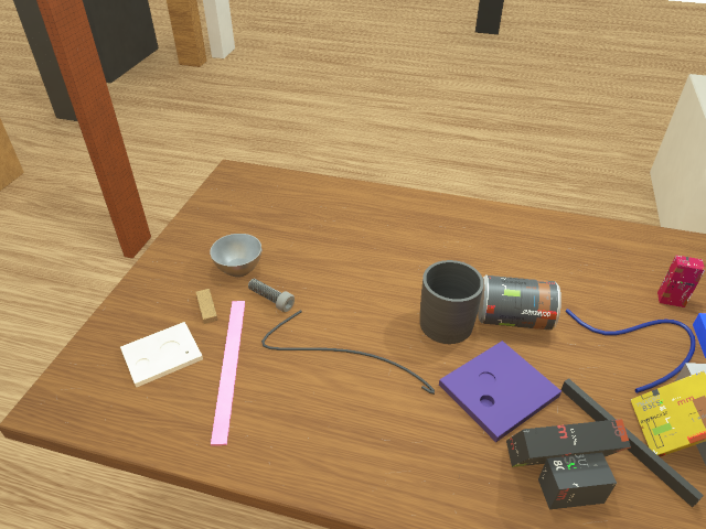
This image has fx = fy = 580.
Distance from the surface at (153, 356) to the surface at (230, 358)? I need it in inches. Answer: 4
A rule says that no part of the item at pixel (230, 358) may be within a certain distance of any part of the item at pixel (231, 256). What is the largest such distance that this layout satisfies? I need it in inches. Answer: 2
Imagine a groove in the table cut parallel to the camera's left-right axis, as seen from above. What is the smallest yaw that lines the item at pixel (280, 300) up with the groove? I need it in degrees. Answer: 36
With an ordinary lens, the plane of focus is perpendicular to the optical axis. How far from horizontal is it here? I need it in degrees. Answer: 48
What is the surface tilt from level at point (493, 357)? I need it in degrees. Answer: 0
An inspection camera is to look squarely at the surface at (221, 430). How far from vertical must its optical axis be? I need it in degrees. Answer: 1
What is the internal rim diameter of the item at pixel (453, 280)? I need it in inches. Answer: 3
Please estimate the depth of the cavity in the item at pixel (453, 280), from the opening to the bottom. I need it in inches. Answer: 3
